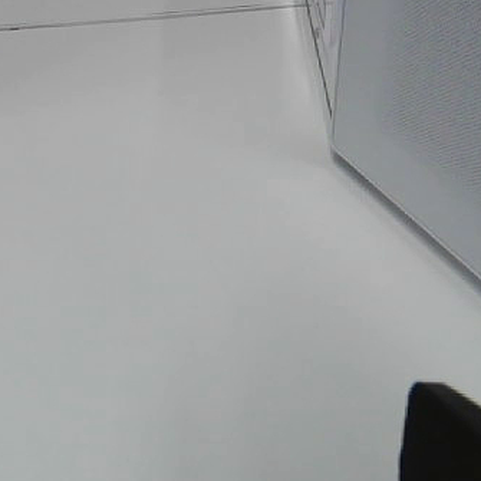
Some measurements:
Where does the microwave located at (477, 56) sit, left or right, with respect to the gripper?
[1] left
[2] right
2

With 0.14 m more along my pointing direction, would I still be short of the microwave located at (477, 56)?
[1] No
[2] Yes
2

